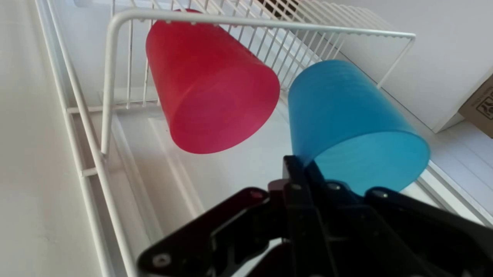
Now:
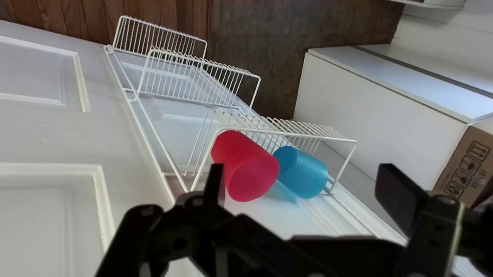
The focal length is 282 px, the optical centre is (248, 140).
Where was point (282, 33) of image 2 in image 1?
out of view
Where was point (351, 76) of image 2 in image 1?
out of view
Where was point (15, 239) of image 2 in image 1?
out of view
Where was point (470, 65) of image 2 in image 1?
out of view
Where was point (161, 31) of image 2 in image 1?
out of view
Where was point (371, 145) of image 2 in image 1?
[391, 48]
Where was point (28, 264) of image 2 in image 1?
out of view
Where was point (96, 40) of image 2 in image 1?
out of view
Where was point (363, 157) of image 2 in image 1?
[377, 64]
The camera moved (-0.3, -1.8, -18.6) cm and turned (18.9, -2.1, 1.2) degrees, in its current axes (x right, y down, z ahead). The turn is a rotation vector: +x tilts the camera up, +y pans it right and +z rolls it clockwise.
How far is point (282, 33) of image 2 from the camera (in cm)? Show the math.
Same point in image 1: out of view, so can't triangulate
Depth ≈ 130.1 cm
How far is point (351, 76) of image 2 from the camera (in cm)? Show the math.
Same point in image 1: out of view, so can't triangulate
Depth ≈ 117.1 cm
